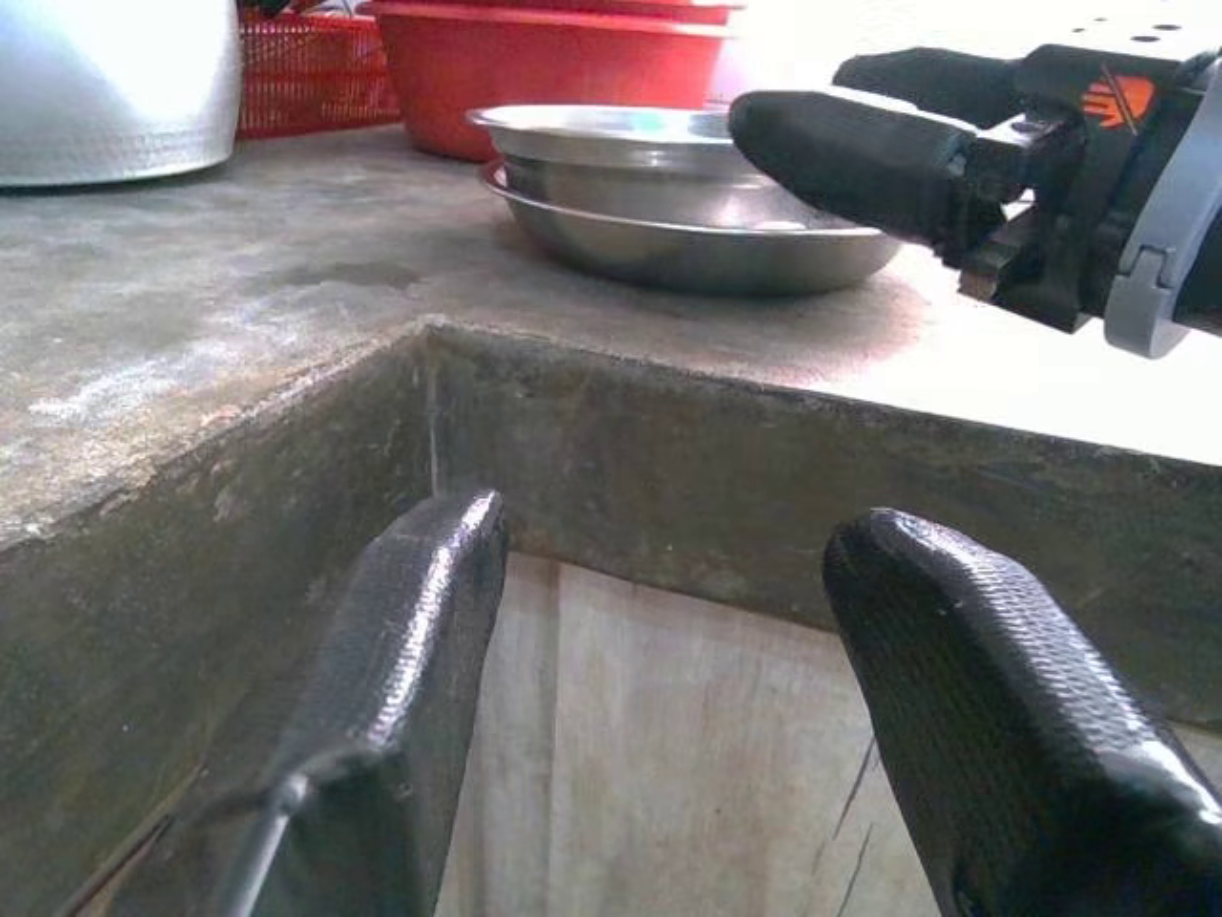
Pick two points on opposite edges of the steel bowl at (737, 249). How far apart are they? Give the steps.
Actual span: about 13.4 cm
Opposite edges: (515, 215), (875, 271)
Apparent span = sqrt((875 - 515)^2 + (271 - 215)^2) = 364 px
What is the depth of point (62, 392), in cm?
17.7
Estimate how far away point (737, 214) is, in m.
0.27
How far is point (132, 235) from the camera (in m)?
0.31
